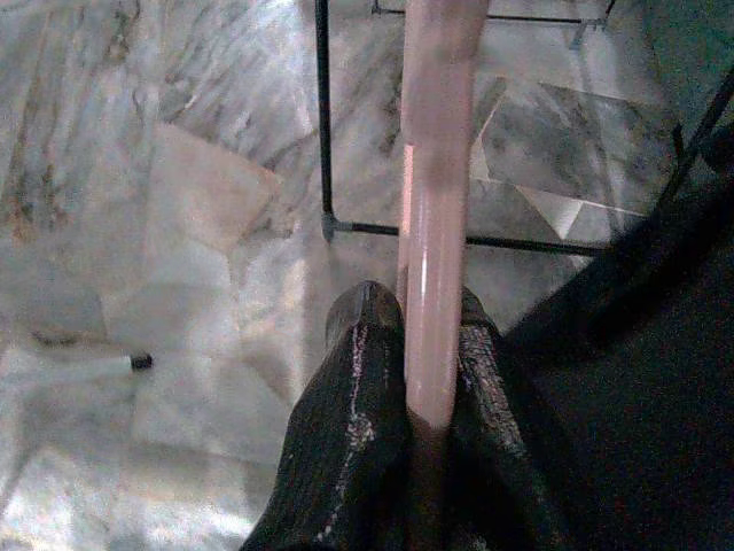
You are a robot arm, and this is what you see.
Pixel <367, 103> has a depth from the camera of 102 centimeters.
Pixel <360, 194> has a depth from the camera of 93 centimeters.
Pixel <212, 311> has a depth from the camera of 83 centimeters.
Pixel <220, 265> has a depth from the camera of 87 centimeters.
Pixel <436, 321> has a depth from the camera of 6 centimeters.
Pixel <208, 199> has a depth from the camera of 93 centimeters.
